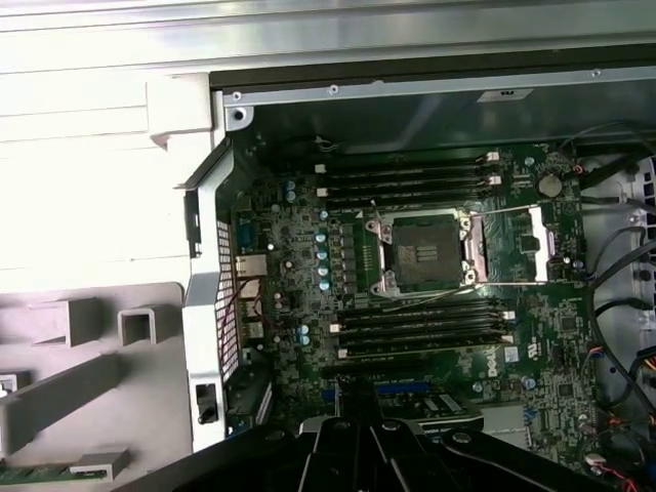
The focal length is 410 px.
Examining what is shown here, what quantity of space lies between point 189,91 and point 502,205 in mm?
276

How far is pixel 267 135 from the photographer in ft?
0.932

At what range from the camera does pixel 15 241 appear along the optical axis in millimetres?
373

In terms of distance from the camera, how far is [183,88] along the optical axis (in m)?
0.206

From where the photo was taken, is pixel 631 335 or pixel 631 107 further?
pixel 631 335

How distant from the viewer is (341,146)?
330mm

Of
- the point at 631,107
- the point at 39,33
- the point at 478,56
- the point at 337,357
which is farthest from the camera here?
the point at 39,33

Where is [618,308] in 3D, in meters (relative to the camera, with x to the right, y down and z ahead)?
(0.268, 0.050, 0.368)

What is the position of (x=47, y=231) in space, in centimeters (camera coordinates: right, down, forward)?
(-25.8, -2.1, 37.3)

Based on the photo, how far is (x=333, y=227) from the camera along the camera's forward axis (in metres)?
0.355

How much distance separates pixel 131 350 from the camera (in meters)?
0.366

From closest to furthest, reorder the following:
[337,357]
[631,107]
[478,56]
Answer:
1. [478,56]
2. [631,107]
3. [337,357]

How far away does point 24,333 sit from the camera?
1.195 feet

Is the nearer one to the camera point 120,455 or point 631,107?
point 631,107

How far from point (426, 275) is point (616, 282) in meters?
0.179

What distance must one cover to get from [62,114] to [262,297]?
0.845ft

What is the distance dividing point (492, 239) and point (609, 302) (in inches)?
4.95

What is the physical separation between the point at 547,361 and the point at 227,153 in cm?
32.1

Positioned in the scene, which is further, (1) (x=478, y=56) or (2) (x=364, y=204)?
(2) (x=364, y=204)

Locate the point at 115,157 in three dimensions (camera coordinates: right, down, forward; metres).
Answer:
(-0.196, -0.090, 0.374)

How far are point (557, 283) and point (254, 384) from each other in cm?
27.4

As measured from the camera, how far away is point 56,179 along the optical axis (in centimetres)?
37.4

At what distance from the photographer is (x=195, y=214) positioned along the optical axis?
0.222m
